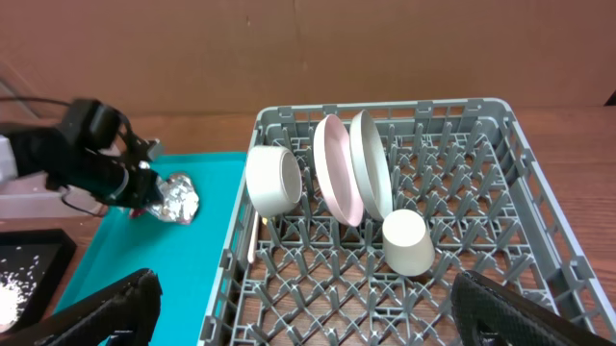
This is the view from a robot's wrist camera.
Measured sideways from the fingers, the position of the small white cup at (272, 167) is 4.9cm left.
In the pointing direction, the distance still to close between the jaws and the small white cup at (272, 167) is 34.0cm.
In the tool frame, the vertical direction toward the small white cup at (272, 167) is down.
